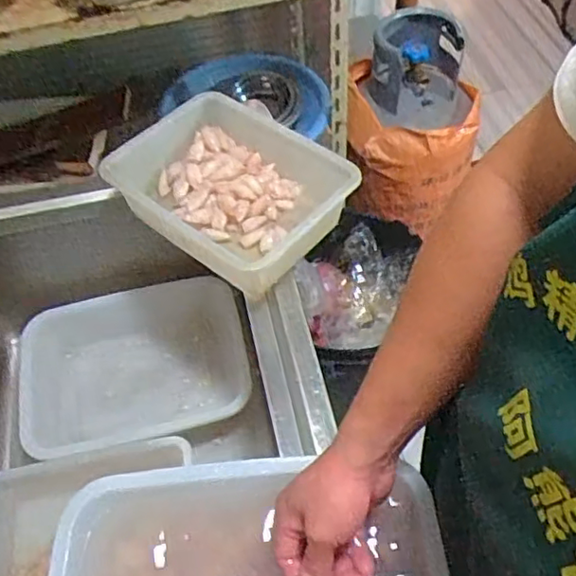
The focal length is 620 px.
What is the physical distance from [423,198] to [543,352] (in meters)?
1.129

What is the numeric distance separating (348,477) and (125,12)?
73.9 cm

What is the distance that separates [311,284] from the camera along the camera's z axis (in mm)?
1295

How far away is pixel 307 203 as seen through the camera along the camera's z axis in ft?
2.774

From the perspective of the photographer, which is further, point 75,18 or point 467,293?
point 75,18

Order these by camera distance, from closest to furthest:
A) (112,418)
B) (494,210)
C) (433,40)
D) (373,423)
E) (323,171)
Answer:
(494,210), (373,423), (323,171), (112,418), (433,40)

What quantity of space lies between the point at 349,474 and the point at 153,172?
0.515 m

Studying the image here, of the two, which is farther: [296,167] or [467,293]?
[296,167]

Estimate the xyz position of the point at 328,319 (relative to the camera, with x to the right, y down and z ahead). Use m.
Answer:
(0.083, 0.066, 1.275)

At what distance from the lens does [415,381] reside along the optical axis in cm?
45.6

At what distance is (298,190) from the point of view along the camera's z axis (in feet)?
2.778

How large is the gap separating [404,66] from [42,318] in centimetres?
86.7

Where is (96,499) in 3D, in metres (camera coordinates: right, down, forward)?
(-0.173, 0.190, 0.553)

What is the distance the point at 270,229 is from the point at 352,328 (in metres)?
0.534

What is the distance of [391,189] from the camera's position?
4.512ft

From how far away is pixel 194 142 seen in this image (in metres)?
0.859

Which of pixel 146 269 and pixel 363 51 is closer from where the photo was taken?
pixel 146 269

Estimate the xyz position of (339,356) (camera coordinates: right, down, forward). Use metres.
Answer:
(0.095, 0.126, 1.129)

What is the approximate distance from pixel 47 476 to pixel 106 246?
0.325 m

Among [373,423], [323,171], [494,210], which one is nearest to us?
[494,210]

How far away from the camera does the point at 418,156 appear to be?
4.328ft

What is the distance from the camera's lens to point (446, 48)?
127.9 centimetres

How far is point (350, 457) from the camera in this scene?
0.487m
